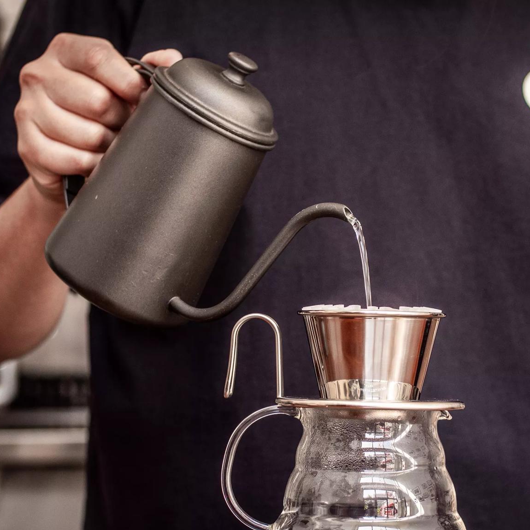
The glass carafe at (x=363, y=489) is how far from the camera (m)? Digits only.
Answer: 0.768
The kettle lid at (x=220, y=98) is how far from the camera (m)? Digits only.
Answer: 0.815
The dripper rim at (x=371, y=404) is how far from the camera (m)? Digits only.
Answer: 0.752
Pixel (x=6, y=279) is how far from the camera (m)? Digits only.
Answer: 1.061
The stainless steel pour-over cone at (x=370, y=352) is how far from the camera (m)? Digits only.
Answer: 0.780
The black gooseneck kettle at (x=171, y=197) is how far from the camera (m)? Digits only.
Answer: 0.830
